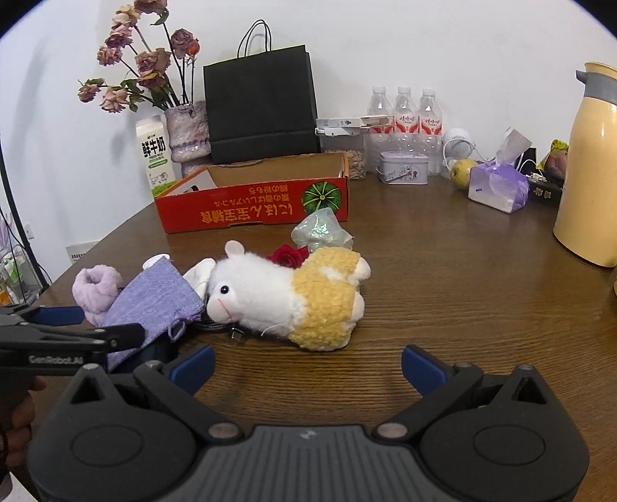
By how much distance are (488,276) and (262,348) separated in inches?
10.14

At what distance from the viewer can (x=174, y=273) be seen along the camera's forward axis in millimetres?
246

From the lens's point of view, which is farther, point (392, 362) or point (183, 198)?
point (183, 198)

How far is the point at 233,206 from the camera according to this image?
428mm

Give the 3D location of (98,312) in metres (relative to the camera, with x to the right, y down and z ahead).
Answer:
(-0.222, 0.036, 0.241)

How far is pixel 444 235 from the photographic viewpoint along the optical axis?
1.225ft

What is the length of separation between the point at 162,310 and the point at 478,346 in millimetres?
267

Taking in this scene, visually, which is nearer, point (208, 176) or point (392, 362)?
point (392, 362)

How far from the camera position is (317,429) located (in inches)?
2.21

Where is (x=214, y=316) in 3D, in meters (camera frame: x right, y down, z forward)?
(-0.068, 0.028, 0.198)

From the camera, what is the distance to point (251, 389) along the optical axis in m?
0.198

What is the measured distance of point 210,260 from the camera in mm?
286

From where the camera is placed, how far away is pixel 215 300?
0.651 feet

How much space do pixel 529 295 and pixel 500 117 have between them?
60.7cm

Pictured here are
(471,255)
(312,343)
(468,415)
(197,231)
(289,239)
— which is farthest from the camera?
(197,231)

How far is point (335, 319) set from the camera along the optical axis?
194 mm

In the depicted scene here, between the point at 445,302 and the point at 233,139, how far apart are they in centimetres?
57.8

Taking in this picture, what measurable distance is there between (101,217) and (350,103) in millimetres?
987

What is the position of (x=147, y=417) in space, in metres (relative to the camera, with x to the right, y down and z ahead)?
(-0.038, 0.032, 0.053)

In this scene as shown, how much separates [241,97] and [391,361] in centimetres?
61.6

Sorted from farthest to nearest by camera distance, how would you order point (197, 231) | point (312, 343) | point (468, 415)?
point (197, 231) → point (312, 343) → point (468, 415)

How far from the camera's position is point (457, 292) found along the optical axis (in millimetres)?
267
